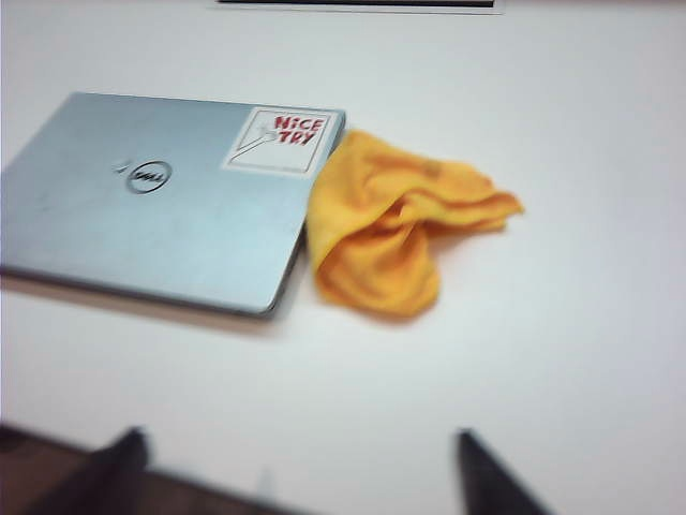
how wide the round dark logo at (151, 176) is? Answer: 4.1cm
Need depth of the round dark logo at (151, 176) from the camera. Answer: 45.6cm
